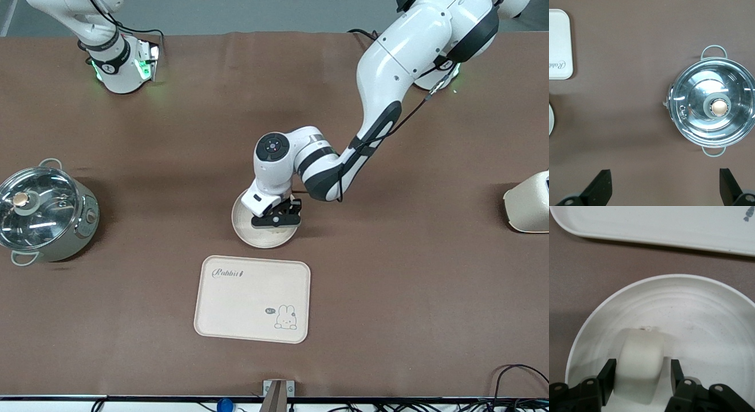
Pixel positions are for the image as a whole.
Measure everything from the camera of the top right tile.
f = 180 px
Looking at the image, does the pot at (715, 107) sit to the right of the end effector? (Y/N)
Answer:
Y.
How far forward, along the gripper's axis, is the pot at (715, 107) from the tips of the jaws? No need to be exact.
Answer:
About 28 centimeters.
